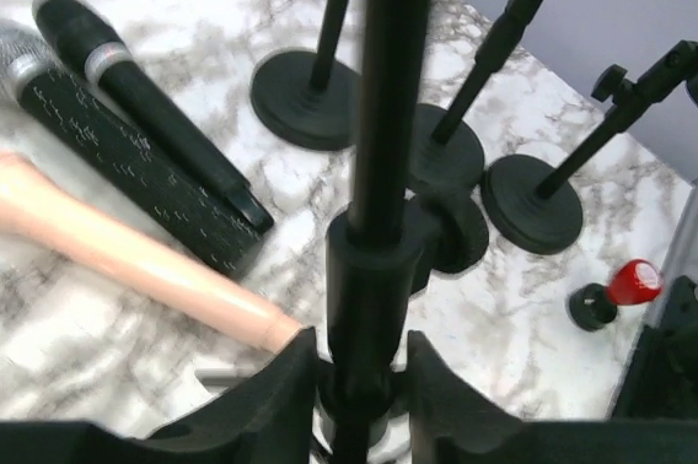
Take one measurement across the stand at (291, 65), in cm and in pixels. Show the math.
Actual size ≈ 7.8 cm
Edge pixels: (259, 65), (344, 65)
Apparent size = 344 - 259 = 85 px
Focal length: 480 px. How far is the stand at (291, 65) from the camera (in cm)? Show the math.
Depth = focal length * actual size / apparent size = 480 * 7.8 / 85 = 44.0 cm
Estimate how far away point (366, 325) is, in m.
0.103
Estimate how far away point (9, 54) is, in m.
0.309
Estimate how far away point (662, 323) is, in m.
0.464
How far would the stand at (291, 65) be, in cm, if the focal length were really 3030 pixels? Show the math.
Depth = focal length * actual size / apparent size = 3030 * 7.8 / 85 = 278.0 cm
